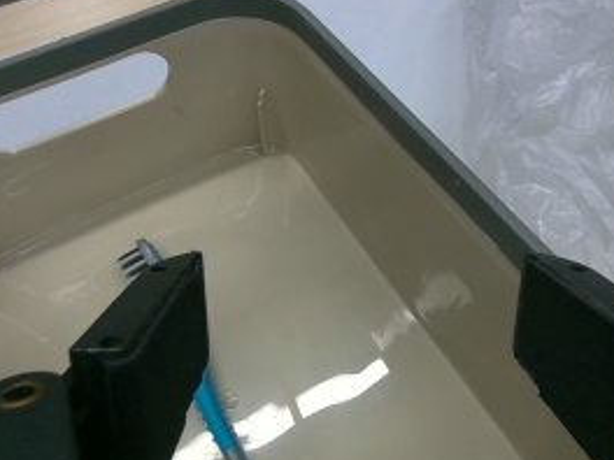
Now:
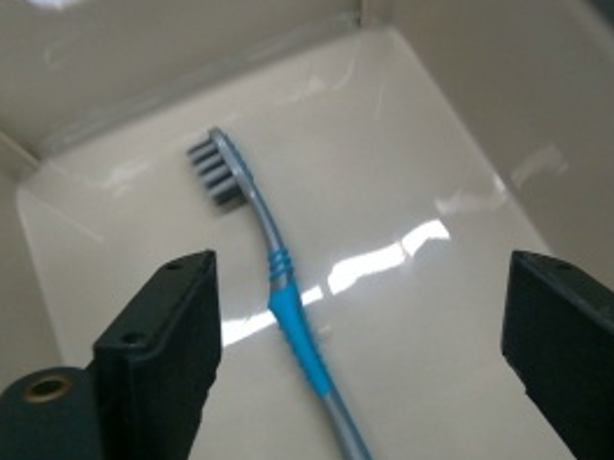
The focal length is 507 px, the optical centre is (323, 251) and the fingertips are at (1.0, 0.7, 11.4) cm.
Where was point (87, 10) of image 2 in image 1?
[38, 152]
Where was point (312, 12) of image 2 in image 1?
[222, 145]
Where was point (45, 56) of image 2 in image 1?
[4, 189]
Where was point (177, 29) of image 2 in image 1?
[112, 163]
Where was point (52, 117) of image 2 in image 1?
[5, 237]
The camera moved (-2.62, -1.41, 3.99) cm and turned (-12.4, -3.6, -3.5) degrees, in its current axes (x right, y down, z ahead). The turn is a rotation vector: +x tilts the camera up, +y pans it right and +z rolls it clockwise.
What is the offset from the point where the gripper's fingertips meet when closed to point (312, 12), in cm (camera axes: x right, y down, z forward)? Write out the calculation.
Match in image 1: (222, 145)
Lens distortion: small
Corrected for the turn = (222, 145) rotated by (12.4, 3.6, 3.5) degrees = (259, 19)
Disparity in x = 259 - 312 = -53 px
Pixels from centre = 259 - 323 = -64 px
Depth = (focal length * move right - pixels from centre * move ahead) / disparity = (507 * (-2.62) - (-64) * 3.99) / (-53) = (-1328.34 - (-255.36)) / (-53) = -1072.98 / (-53) = 20.2 cm
Right of the camera = (x - centre x) * depth / focal length = (312 - 323) * 20.2 / 507 = -0.4 cm
Down from the camera = (y - centre y) * depth / focal length = (12 - 251) * 20.2 / 507 = -9.5 cm
Offset = (right, down, depth) - fingertips = (-0.4, -9.5, 20.2) - (1.0, 0.7, 11.4) = (-1.4, -10.2, 8.8) cm
Between the fingers? no
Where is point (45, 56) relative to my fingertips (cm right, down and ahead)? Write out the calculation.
Match in image 1: (4, 189)
Lens distortion: small
Corrected for the turn = (4, 189) rotated by (12.4, 3.6, 3.5) degrees = (39, 58)
Disparity in x = 39 - 45 = -6 px, too small to triangulate
Depth: about 17.5 cm
Right of the camera = (x - centre x) * depth / focal length = (45 - 323) * 17.5 / 507 = -9.6 cm
Down from the camera = (y - centre y) * depth / focal length = (56 - 251) * 17.5 / 507 = -6.7 cm
Offset = (right, down, depth) - fingertips = (-9.6, -6.7, 17.5) - (1.0, 0.7, 11.4) = (-10.6, -7.4, 6.1) cm
Between the fingers? no
